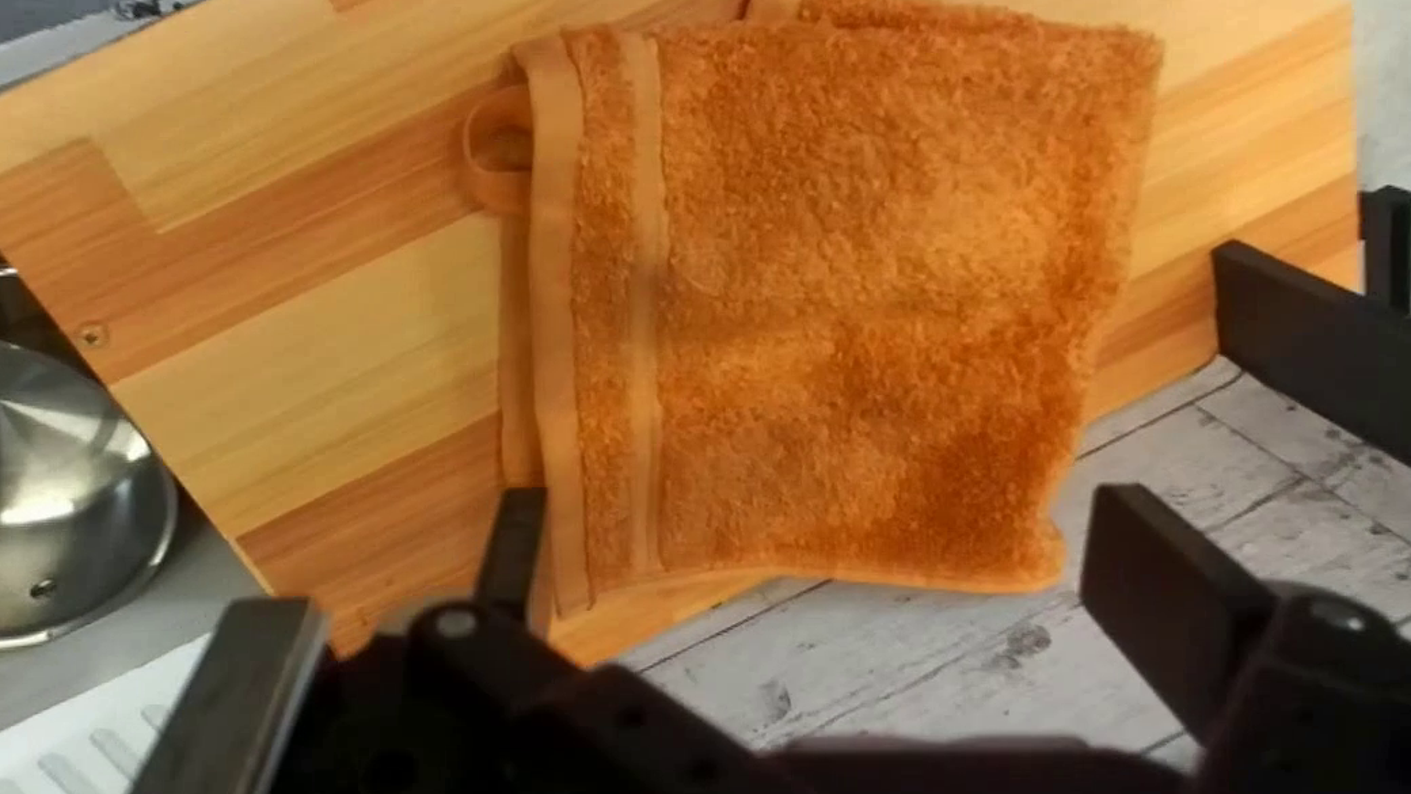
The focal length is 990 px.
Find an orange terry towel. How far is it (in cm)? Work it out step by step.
Position in the image: (828, 189)
Endpoints: (529, 295), (1124, 271)
Apparent span = √((1124 − 529)² + (295 − 271)²) = 595 px
Real span ≈ 18.1 cm
Distance from the camera = focal length × real span ÷ apparent span = 990 × 18.1 ÷ 595 = 30.1 cm
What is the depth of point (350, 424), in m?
0.30
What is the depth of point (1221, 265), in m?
0.36
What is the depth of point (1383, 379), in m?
0.31
